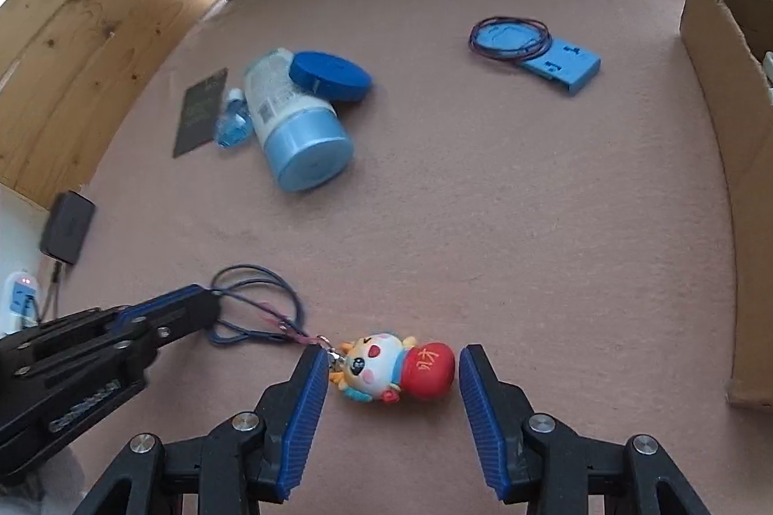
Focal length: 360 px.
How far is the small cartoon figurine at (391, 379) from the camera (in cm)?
12.9
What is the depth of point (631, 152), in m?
0.14
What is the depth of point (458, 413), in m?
0.13
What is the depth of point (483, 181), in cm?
16.1
